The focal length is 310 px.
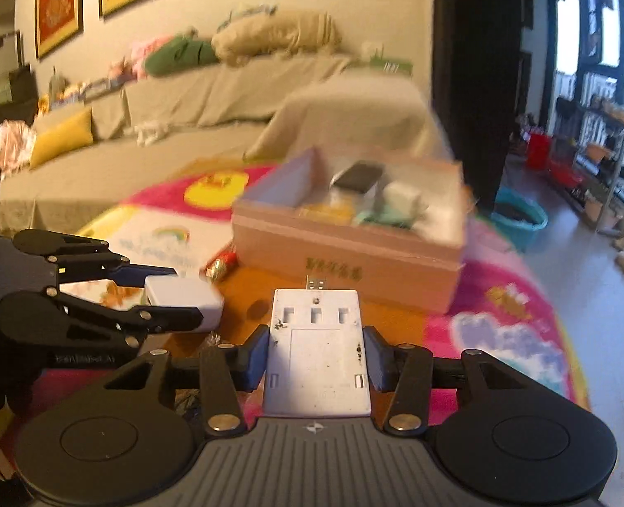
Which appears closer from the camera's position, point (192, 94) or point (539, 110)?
point (192, 94)

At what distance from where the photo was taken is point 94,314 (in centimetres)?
12.7

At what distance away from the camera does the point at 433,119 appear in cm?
43.7

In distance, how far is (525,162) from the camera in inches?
87.68

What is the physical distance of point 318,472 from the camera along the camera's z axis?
4.2 centimetres

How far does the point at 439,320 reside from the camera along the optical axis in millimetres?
233

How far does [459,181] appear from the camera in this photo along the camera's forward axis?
30.5 centimetres

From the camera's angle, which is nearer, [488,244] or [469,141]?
[488,244]

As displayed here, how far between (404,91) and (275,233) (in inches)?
17.57

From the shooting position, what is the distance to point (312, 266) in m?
0.263

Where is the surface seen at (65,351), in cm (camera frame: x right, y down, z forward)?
(-11.4, 4.4, 10.2)

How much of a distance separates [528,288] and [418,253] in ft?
0.562

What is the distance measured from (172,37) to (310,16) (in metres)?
0.738

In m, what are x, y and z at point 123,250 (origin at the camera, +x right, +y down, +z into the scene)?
(-0.227, -0.004, 0.321)

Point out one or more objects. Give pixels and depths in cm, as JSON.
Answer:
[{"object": "open pink box", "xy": [351, 261], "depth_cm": 24.3}, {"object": "mat", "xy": [495, 331], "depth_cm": 21.8}, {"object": "flat white hub", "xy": [316, 352], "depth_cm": 11.8}]

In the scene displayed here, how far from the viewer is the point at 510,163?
7.251ft

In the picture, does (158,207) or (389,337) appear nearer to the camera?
(389,337)

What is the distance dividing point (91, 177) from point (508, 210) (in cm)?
174.9
